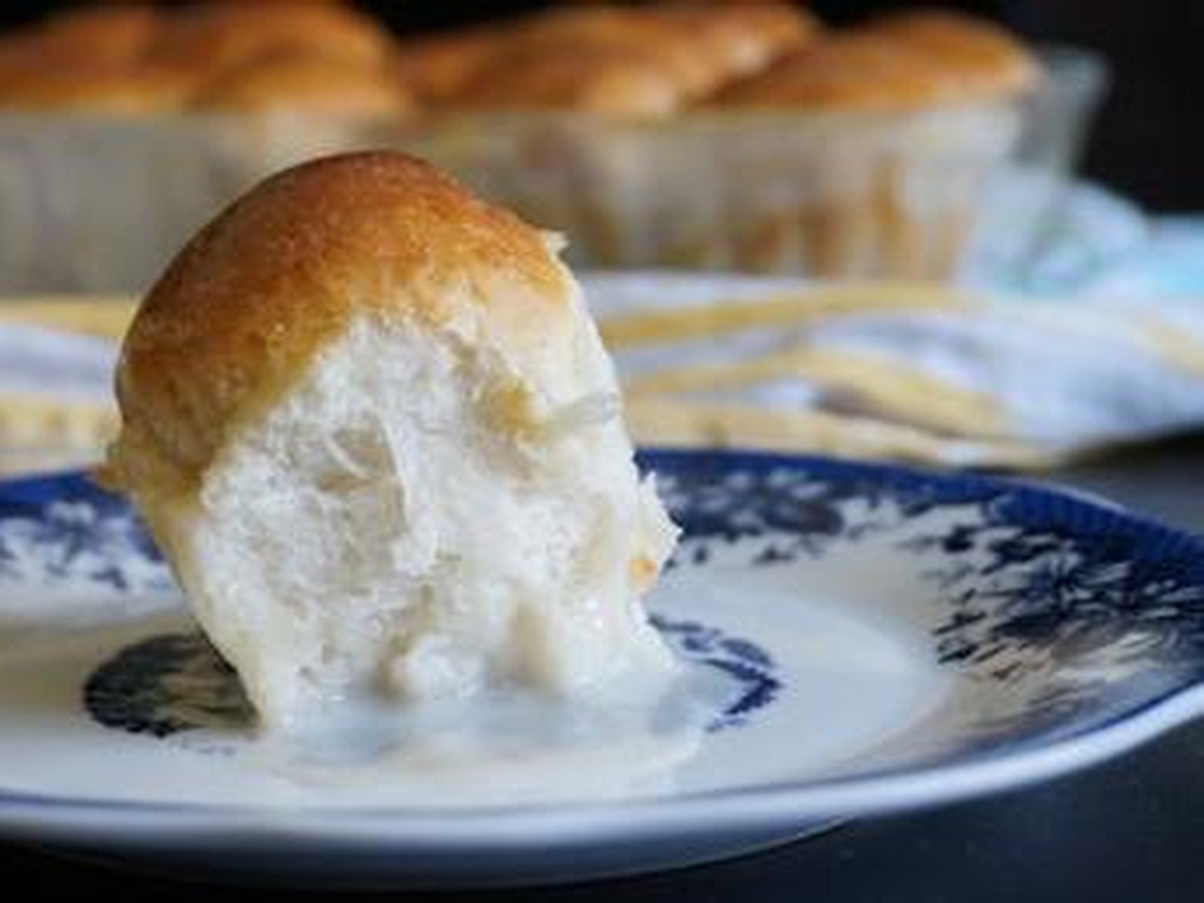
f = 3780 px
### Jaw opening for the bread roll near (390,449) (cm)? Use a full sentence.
The span of the bread roll near (390,449) from edge to edge is 6.5 centimetres.

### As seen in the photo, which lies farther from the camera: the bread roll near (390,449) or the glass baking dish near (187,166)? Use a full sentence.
Out of the bread roll near (390,449) and the glass baking dish near (187,166), the one further from the camera is the glass baking dish.

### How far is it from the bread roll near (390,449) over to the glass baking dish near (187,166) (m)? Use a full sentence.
Measured in 3D, the distance from the bread roll near (390,449) to the glass baking dish near (187,166) is 0.391 metres.

